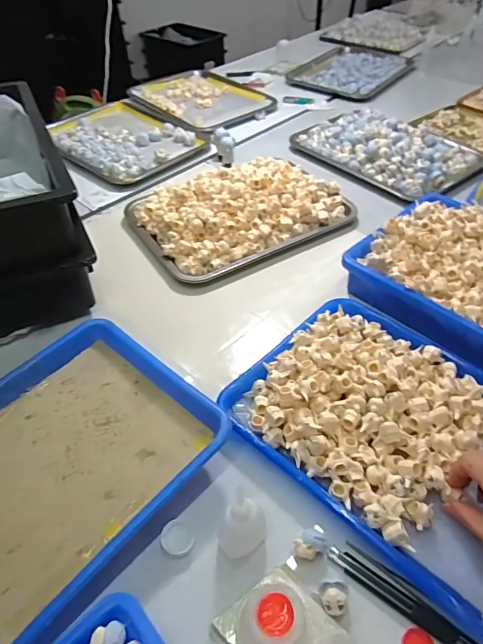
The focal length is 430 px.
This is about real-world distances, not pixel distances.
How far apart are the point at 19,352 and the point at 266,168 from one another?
0.492m

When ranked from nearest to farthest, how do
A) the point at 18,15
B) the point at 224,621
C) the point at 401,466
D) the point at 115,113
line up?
the point at 224,621, the point at 401,466, the point at 115,113, the point at 18,15

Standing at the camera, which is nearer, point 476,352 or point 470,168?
point 476,352

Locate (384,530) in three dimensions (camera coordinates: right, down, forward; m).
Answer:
(0.127, 0.184, 0.369)

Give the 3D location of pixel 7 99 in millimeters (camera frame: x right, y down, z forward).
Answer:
(-350, -332, 654)

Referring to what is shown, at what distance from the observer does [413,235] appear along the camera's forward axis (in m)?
0.592

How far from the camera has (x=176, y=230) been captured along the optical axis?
66.9cm

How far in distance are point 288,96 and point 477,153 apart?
0.491 meters

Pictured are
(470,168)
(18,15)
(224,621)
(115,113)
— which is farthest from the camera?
(18,15)

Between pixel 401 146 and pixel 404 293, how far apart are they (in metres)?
0.421

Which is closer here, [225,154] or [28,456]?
[28,456]

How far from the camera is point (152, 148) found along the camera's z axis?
2.999 ft

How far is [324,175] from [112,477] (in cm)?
68.7

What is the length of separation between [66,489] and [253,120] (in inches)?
36.06

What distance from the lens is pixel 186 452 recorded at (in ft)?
1.378

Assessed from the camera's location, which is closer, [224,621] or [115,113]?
[224,621]

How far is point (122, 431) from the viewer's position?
1.467 feet

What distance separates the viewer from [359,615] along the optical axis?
0.342 metres

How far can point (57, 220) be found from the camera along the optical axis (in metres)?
0.493

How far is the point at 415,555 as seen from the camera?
14.40 inches

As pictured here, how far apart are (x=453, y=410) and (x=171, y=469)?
0.962 ft

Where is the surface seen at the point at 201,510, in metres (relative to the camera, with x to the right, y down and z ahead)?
(-0.038, 0.179, 0.399)

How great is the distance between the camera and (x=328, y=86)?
3.734 feet
